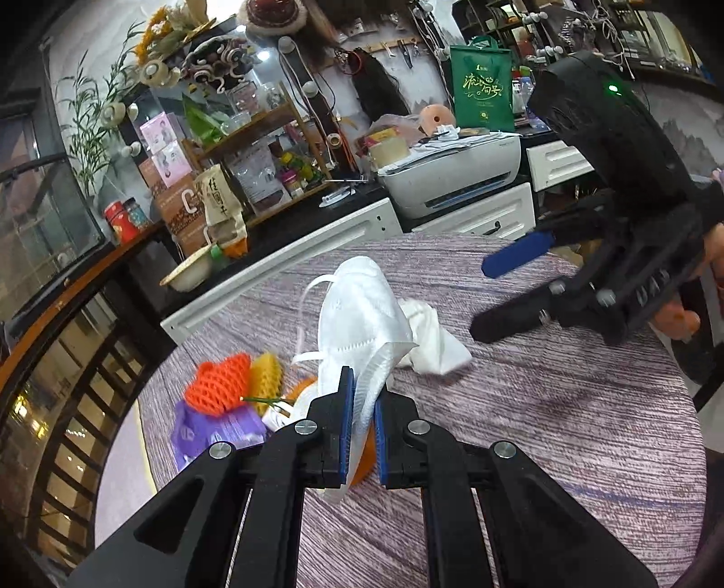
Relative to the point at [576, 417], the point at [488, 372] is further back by 6.3 cm.
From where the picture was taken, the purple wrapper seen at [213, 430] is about 21.4 cm away.
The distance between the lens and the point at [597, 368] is 14.9 cm.
